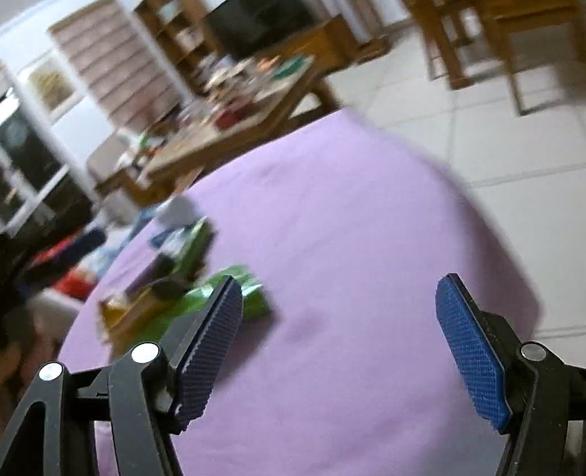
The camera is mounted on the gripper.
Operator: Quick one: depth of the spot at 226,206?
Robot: 0.46 m
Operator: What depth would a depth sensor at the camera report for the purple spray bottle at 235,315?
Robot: Can't see any purple spray bottle
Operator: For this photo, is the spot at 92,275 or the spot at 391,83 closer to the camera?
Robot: The spot at 92,275
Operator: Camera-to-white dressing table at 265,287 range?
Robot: Not found
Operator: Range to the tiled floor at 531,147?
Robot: 1.18 m
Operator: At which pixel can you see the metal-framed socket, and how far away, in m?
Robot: Metal-framed socket not found
